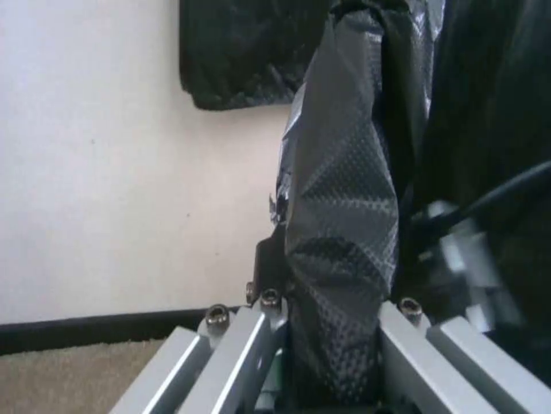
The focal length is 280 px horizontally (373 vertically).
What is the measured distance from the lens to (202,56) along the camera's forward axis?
330mm

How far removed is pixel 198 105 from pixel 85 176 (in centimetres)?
20.4

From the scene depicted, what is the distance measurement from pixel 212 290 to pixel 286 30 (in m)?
0.406

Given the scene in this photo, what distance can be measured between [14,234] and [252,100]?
1.322ft

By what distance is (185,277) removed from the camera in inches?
21.83

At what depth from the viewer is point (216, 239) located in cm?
53.4

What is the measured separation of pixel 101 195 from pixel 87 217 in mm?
40

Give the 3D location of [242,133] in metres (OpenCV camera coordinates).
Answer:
(-0.053, -0.091, 0.448)

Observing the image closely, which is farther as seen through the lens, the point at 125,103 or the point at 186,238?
the point at 186,238

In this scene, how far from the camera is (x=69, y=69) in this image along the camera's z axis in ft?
1.135

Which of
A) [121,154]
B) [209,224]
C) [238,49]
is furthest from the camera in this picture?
[209,224]

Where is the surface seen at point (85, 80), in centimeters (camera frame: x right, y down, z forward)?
(-24.6, -12.6, 35.7)

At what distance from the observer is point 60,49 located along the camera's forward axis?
0.332m

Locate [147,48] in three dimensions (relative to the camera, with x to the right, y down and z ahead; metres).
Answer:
(-0.165, -0.156, 0.357)

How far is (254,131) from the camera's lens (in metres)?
0.452

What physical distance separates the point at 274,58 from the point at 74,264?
0.425 metres

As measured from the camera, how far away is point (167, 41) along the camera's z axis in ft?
1.181

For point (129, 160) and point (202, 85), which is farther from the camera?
point (129, 160)

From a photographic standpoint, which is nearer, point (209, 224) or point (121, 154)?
point (121, 154)

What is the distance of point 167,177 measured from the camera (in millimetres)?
451

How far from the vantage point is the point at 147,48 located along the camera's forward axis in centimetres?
35.7

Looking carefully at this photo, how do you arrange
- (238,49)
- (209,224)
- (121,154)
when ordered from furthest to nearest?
(209,224)
(121,154)
(238,49)

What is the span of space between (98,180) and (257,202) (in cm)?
25.8
